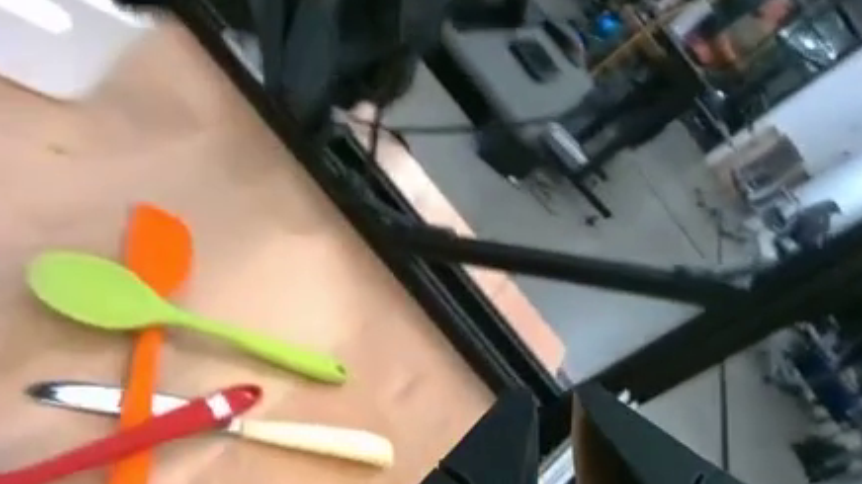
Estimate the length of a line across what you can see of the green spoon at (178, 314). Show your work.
True span ≈ 18.5 cm
Endpoints: (29, 272), (335, 360)
Span in pixels = sqrt((335 - 29)^2 + (360 - 272)^2) = 318 px
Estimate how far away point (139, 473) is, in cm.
30.3
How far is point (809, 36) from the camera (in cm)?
395.9
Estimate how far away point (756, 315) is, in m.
0.49
